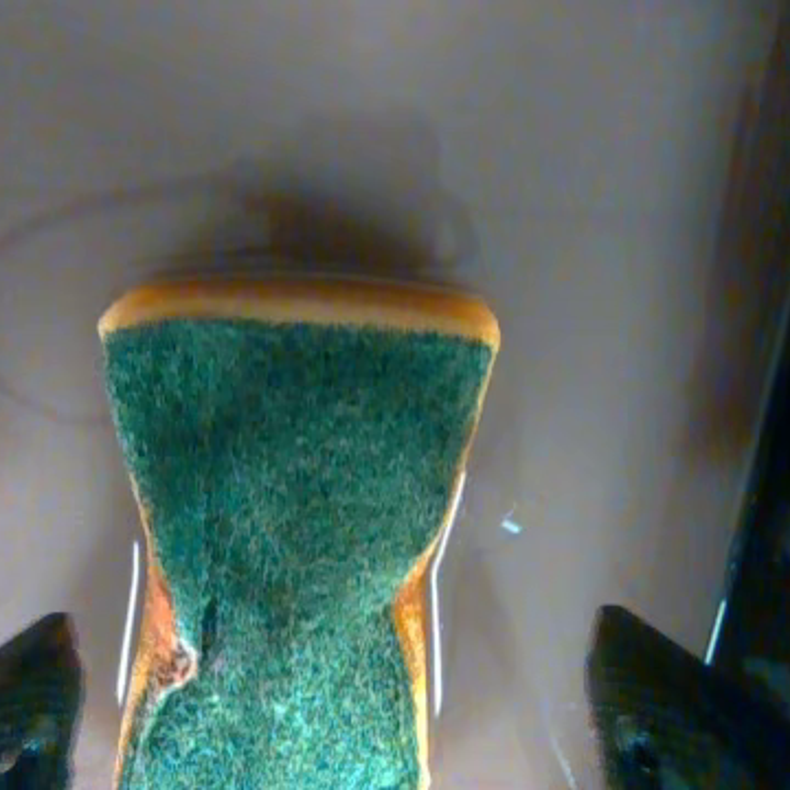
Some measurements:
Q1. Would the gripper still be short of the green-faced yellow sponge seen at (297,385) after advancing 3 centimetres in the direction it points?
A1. no

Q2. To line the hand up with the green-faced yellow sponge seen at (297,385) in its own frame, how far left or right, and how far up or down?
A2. left by 0.5 centimetres, up by 3.2 centimetres

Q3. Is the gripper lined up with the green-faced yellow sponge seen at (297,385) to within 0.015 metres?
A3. no

